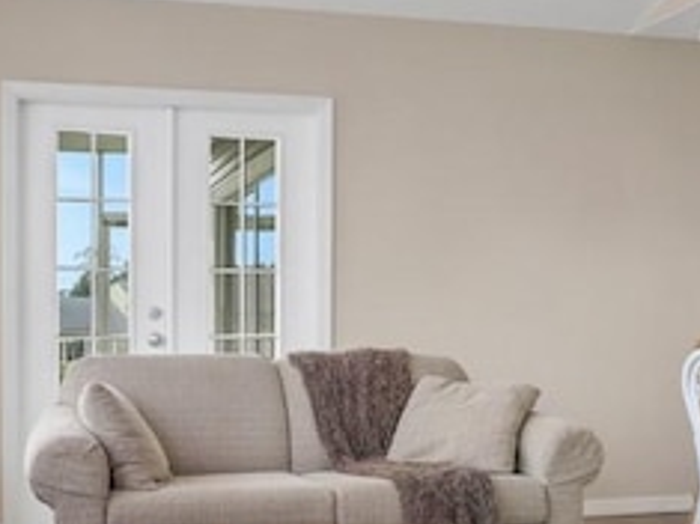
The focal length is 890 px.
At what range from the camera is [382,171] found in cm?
487

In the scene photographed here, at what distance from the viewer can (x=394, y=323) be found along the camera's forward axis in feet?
15.8

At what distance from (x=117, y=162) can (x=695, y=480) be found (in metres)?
3.67

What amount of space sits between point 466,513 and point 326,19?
111 inches

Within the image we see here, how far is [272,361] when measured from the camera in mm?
3828

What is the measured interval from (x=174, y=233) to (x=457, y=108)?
5.51ft

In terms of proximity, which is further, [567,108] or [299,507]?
[567,108]

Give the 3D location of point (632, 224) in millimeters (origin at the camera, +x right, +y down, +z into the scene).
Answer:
(1528, -171, 5345)

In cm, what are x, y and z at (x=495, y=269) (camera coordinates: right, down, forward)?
(76, 7, 505)

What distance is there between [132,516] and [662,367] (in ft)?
11.6

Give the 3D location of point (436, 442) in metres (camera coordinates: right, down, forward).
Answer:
(0.32, 0.71, 3.49)

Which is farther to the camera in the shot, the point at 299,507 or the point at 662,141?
the point at 662,141

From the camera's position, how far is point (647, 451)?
523cm

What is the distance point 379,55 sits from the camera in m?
4.94

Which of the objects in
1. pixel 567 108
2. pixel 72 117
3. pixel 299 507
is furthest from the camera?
pixel 567 108

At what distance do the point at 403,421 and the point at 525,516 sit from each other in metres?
0.68

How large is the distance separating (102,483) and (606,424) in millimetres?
3247

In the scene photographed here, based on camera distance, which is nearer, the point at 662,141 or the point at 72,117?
the point at 72,117

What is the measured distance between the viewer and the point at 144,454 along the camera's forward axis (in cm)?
296

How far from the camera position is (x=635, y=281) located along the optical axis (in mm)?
5324

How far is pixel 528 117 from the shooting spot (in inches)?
205

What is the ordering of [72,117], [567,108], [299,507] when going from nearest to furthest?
[299,507], [72,117], [567,108]

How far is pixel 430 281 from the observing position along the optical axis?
4909 mm
